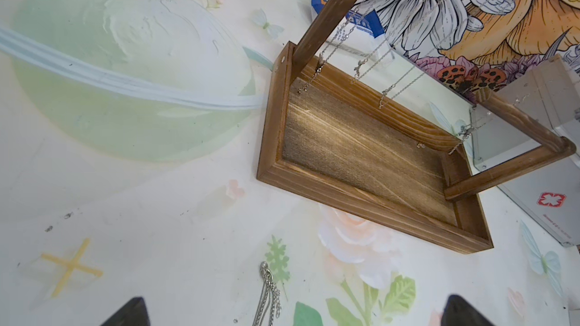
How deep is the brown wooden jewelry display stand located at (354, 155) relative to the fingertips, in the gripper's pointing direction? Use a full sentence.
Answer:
In the gripper's forward direction, the gap from the tips to the brown wooden jewelry display stand located at (354, 155) measures 25.3 cm.
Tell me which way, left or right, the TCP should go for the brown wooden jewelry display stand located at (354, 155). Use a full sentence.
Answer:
Relative to the gripper, the brown wooden jewelry display stand located at (354, 155) is on the right.
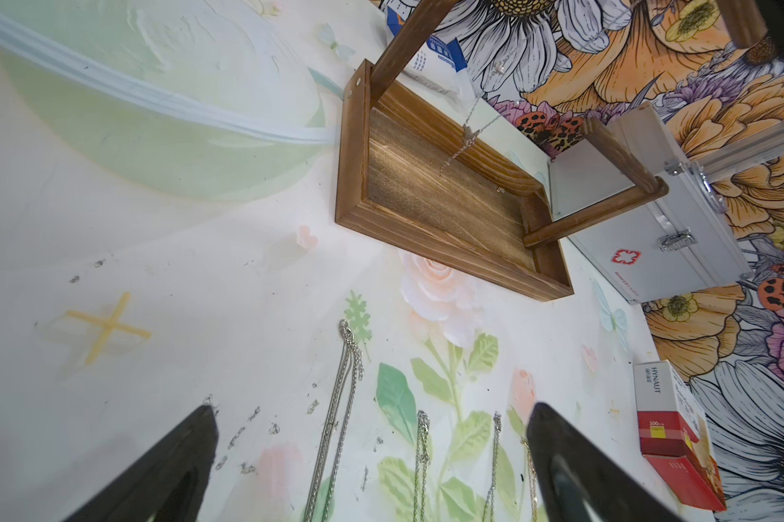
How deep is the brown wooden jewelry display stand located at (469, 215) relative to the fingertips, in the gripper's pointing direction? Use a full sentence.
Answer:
In the gripper's forward direction, the gap from the tips to the brown wooden jewelry display stand measures 28.0 cm.
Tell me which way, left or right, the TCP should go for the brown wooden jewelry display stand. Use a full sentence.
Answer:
Relative to the gripper, the brown wooden jewelry display stand is on the right.
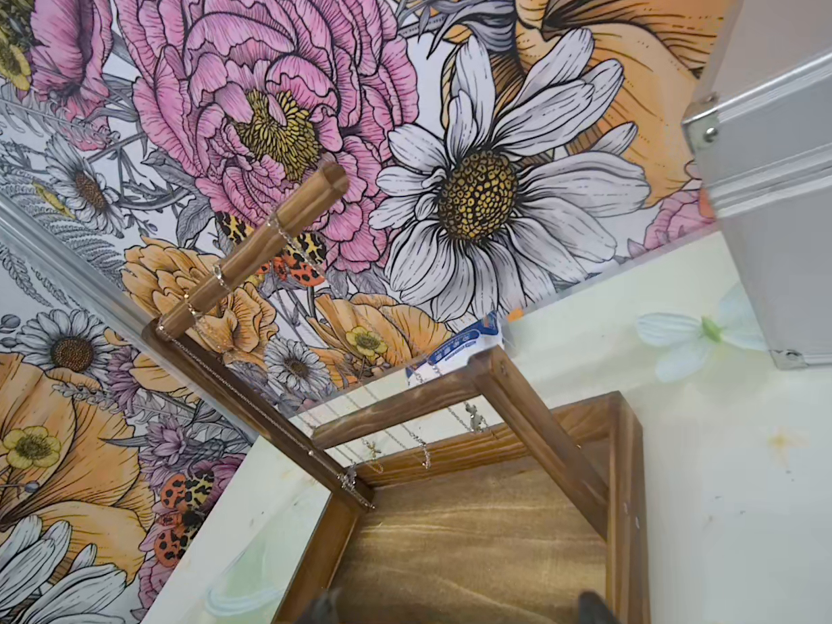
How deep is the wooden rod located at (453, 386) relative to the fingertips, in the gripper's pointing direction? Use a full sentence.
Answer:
In the gripper's forward direction, the gap from the tips to the wooden rod located at (453, 386) measures 12.6 cm.
